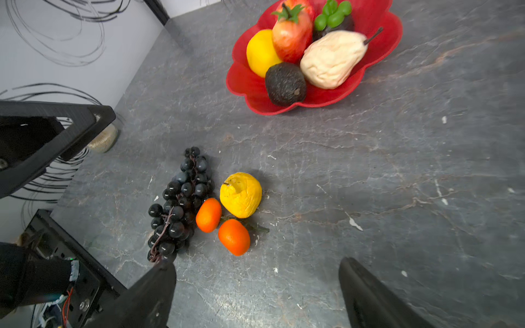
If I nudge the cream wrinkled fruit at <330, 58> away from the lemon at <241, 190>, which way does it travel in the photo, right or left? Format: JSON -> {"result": "right"}
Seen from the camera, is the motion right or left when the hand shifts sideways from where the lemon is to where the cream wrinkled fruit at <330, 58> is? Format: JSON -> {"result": "right"}
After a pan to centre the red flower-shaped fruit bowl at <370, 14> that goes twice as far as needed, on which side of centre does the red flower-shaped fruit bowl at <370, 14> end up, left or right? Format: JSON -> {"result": "left"}
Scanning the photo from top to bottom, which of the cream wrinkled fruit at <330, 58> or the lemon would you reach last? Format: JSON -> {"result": "the lemon"}
